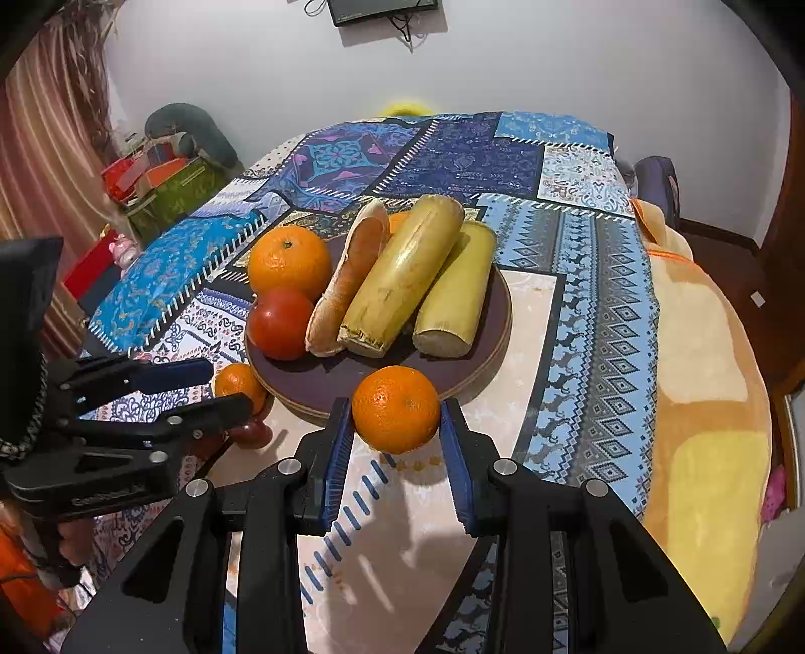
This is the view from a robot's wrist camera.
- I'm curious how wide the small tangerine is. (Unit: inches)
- about 1.3 inches
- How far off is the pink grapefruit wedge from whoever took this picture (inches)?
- about 7.6 inches
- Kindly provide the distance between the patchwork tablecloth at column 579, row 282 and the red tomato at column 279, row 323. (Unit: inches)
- about 8.6 inches
